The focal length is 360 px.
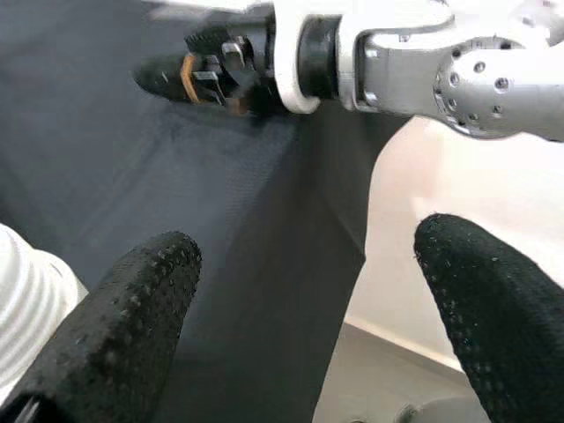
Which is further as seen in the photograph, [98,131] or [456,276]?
[98,131]

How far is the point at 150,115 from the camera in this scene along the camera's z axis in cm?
29.4

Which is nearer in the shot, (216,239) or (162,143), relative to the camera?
(216,239)

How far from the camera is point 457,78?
0.18 m

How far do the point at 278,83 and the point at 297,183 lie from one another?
0.223 ft

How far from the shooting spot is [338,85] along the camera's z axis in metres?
0.22

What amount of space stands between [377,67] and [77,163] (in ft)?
0.72

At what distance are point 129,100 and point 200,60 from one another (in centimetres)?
9.8

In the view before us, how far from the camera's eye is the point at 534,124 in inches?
6.62

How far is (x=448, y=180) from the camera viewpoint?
45.6 cm

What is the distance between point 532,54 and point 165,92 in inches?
9.53

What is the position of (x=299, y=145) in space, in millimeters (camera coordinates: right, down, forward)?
(10, -46, 255)

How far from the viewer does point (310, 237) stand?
10.50 inches

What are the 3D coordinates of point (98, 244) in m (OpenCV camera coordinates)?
(-0.116, 0.021, 0.223)

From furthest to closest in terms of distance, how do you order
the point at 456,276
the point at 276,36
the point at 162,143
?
the point at 162,143
the point at 276,36
the point at 456,276

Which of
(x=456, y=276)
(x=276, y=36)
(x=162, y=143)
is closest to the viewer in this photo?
(x=456, y=276)

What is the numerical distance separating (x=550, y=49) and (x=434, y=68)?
0.161ft

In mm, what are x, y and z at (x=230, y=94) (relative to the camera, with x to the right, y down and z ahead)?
(-38, -80, 249)

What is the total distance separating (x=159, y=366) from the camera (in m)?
0.07

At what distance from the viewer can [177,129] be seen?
0.28 meters

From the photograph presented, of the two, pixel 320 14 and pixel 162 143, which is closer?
pixel 320 14

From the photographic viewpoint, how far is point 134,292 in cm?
6.7
